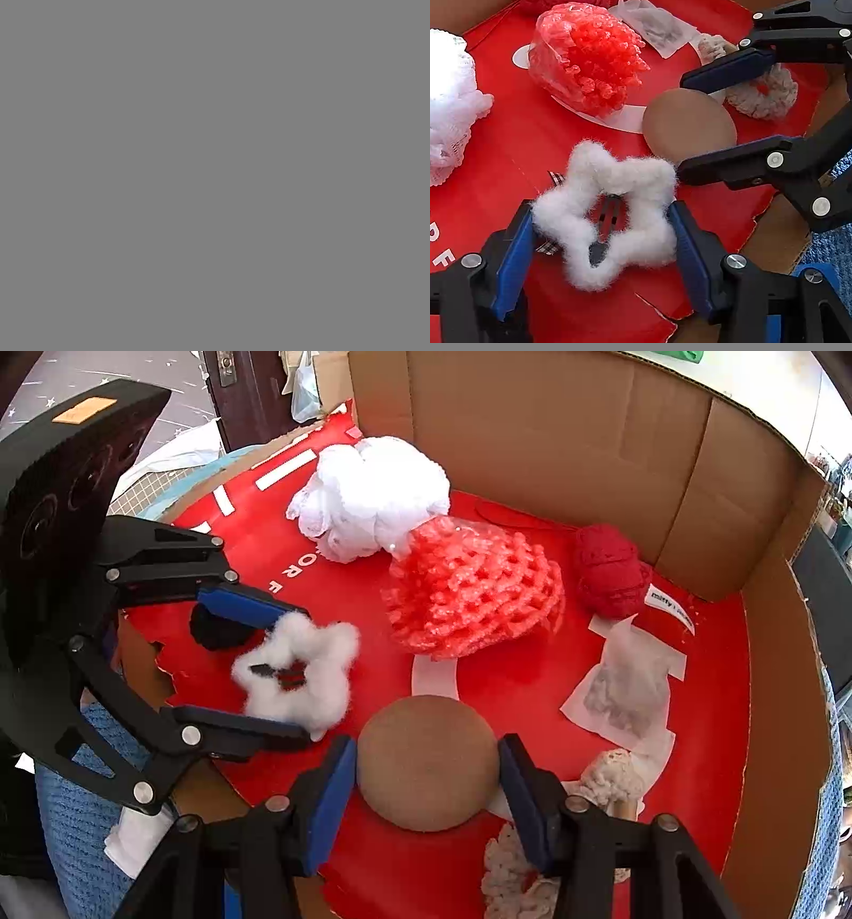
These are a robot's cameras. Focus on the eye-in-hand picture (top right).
Operator: Is pixel (695,255) nearer than 40 mm to the camera or not?
Robot: No
Operator: Looking at this photo, what's the depth of pixel (571,241)?
Robot: ~105 mm
Operator: Work out how far pixel (442,124) is from the camera's viewpoint.
Robot: ~100 mm
Operator: Okay, pixel (556,299) versus pixel (816,116): which one's closer to the camera?
Robot: Pixel (556,299)
Operator: I want to know how far pixel (787,45) is from the camera.
Robot: ~128 mm
Operator: From where this photo was taken, how far away is pixel (454,32)?
Robot: ~169 mm
